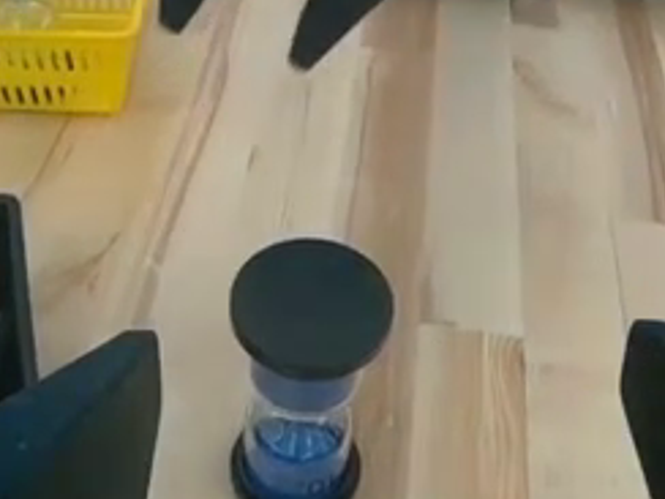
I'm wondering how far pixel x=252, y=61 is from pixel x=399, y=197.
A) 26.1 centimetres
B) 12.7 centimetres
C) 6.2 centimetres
B
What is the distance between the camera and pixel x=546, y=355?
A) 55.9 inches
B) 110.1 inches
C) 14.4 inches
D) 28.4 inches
C
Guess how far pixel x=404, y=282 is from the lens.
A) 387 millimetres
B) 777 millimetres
A
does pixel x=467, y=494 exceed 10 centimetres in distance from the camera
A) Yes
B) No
A
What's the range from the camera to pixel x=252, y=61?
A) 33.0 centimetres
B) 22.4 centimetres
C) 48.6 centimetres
C
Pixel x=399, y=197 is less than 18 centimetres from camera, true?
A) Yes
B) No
B
